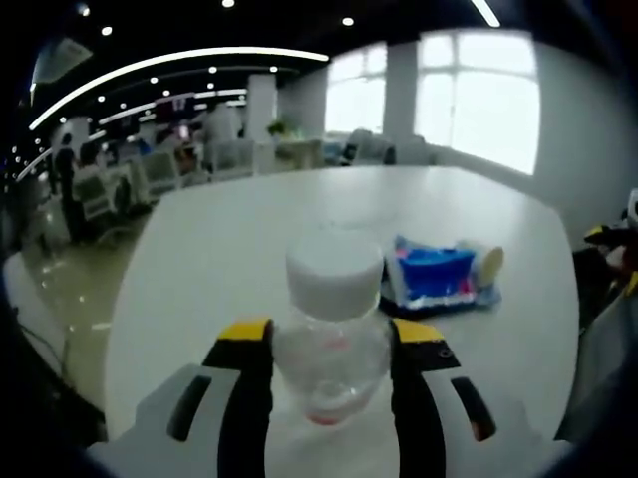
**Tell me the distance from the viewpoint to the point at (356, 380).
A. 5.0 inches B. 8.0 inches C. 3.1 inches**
C. 3.1 inches

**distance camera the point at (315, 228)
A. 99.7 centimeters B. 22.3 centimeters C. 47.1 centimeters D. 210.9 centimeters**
C. 47.1 centimeters

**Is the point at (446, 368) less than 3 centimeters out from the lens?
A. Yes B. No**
B. No

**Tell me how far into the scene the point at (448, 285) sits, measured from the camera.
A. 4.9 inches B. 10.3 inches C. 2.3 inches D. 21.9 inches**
B. 10.3 inches

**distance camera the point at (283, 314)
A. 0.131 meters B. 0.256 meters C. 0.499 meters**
B. 0.256 meters

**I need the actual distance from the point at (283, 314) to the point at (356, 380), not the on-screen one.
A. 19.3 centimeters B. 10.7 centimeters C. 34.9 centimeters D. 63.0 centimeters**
A. 19.3 centimeters

